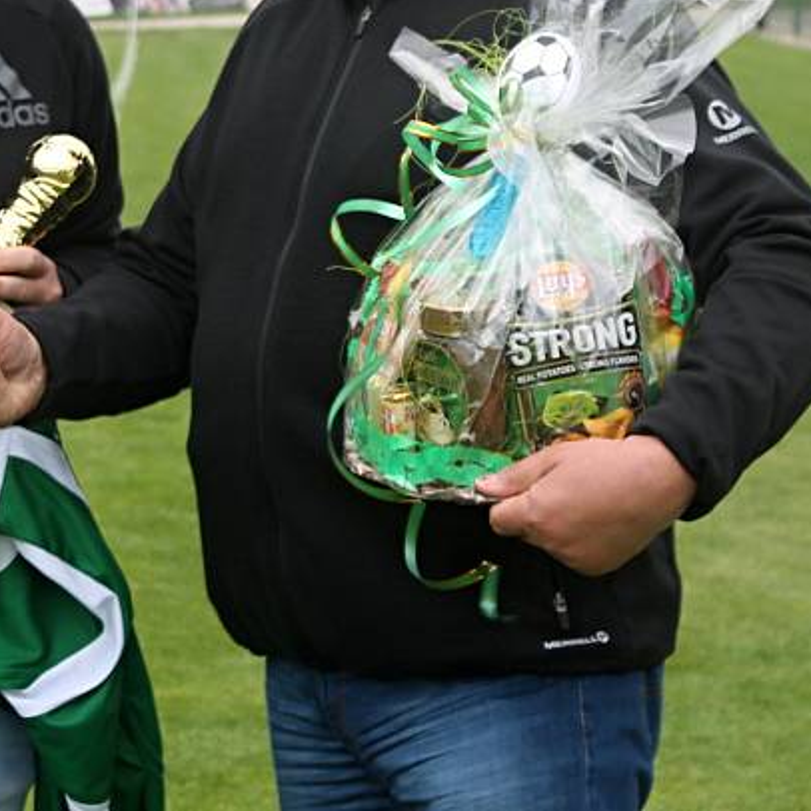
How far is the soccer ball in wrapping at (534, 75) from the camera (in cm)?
300.6
